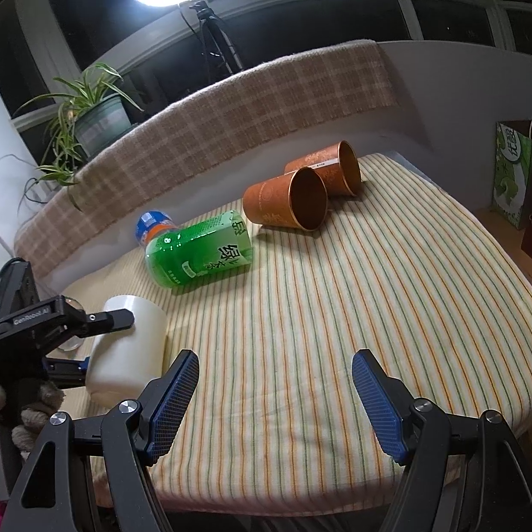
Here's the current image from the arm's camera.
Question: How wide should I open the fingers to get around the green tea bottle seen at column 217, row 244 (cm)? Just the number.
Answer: 6

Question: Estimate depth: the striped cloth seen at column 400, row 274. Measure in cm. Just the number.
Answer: 21

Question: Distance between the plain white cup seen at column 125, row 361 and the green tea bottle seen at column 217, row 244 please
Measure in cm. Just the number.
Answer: 15

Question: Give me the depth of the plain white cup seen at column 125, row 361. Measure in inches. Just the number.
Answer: 7

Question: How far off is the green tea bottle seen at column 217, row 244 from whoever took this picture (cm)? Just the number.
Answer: 27

